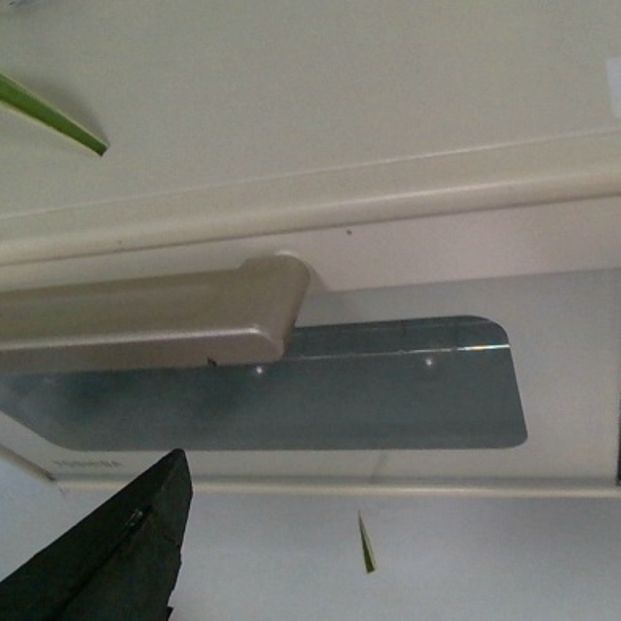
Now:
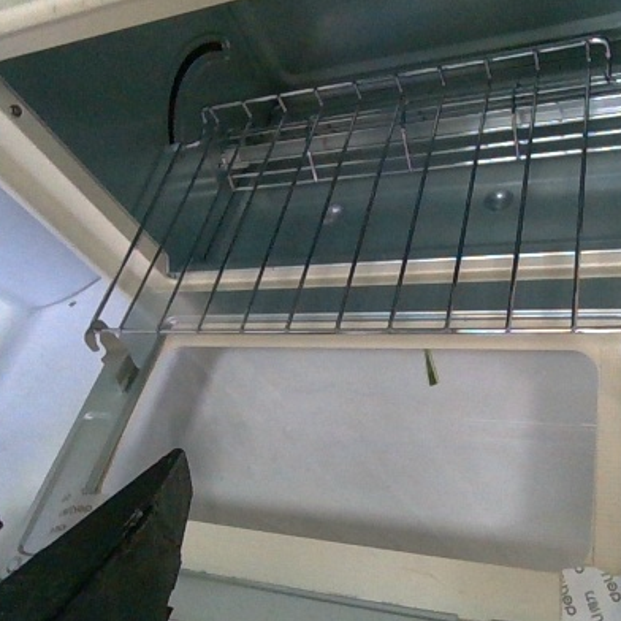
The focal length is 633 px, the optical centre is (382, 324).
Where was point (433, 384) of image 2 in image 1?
[370, 570]
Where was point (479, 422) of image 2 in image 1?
[419, 616]
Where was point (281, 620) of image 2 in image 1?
out of view
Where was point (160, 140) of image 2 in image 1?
hidden
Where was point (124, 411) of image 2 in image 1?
hidden
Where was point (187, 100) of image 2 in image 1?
hidden
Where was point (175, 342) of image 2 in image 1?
hidden
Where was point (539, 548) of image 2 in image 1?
out of view
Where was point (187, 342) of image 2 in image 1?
hidden
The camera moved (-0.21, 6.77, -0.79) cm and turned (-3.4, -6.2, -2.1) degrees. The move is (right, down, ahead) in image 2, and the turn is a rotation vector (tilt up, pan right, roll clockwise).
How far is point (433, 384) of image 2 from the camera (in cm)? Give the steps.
Match in image 1: (370, 570)
Lens distortion: small
With the camera's turn undone = (370, 570) rotated by (3.4, 6.2, 2.1) degrees = (430, 529)
Shift in y = 529 − 384 = 145 px
Pixels from centre = 529 − 324 = 205 px
Depth = (focal length × move down − pixels from centre × move ahead) / shift = (633 × 6.77 − 205 × (-0.79)) / 145 = (4285.41 − (-161.95)) / 145 = 4447.36 / 145 = 30.7 cm
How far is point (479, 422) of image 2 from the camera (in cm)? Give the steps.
Match in image 1: (419, 616)
Lens distortion: small
With the camera's turn undone = (419, 616) rotated by (3.4, 6.2, 2.1) degrees = (477, 577)
Shift in y = 577 − 422 = 155 px
Pixels from centre = 577 − 324 = 253 px
Depth = (focal length × move down − pixels from centre × move ahead) / shift = (633 × 6.77 − 253 × (-0.79)) / 155 = (4285.41 − (-199.87)) / 155 = 4485.28 / 155 = 28.9 cm
